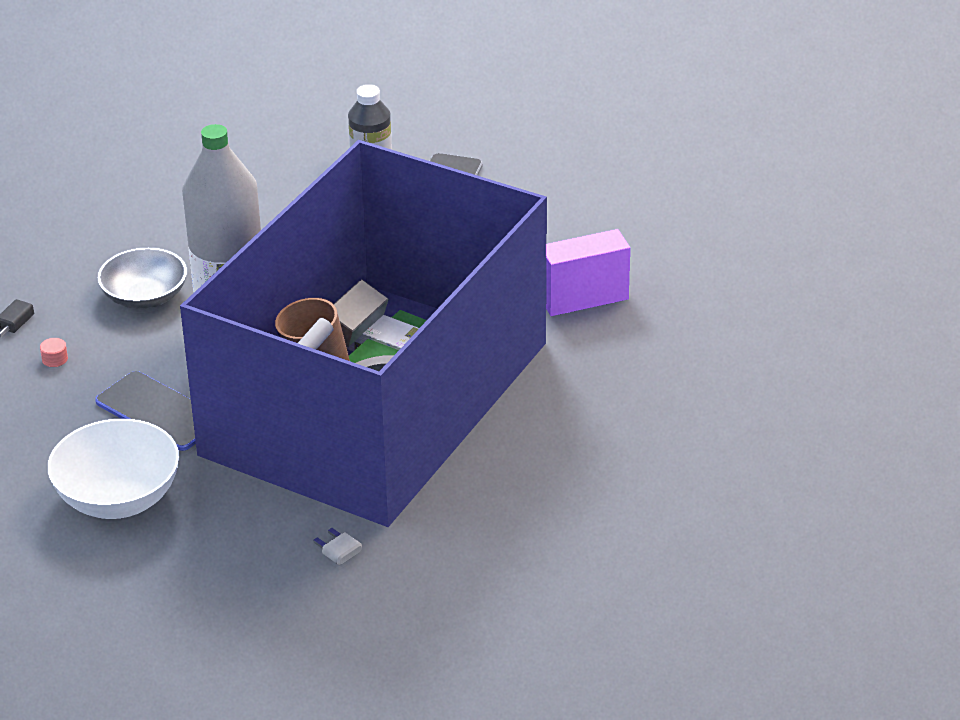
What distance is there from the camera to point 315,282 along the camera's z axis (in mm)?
2849

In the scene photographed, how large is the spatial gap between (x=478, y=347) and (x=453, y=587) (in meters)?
0.305

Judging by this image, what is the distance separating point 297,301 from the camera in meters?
2.761

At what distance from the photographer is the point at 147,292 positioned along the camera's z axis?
297.0 centimetres

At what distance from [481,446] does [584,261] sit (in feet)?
0.989

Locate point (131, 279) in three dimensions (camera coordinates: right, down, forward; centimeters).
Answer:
(-44.6, -10.3, 299.0)

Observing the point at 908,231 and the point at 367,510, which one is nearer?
the point at 367,510

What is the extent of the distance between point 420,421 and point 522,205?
12.44 inches

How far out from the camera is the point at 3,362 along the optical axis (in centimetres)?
286.8

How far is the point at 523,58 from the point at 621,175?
333mm

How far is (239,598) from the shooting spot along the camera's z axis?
254.0cm

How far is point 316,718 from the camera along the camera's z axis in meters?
2.401

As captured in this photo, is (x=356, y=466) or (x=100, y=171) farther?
(x=100, y=171)

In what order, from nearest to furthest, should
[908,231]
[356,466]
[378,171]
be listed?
[356,466] → [378,171] → [908,231]

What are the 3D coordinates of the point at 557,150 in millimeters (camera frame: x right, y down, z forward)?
(107, -289, 3221)

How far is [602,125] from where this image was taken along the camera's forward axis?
3269mm

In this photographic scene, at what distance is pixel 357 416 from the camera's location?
254.5 centimetres
